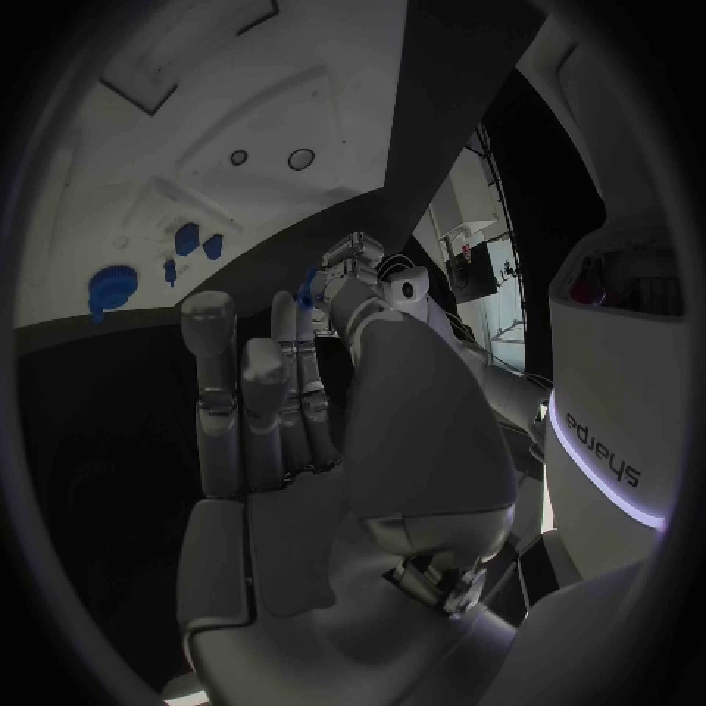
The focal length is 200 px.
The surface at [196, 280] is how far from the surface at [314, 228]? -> 19.6 cm.
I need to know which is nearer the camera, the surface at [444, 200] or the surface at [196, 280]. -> The surface at [196, 280].
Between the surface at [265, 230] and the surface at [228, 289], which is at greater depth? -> The surface at [228, 289].
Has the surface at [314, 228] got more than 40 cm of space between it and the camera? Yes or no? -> No.
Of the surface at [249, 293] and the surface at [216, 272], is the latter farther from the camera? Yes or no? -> No.
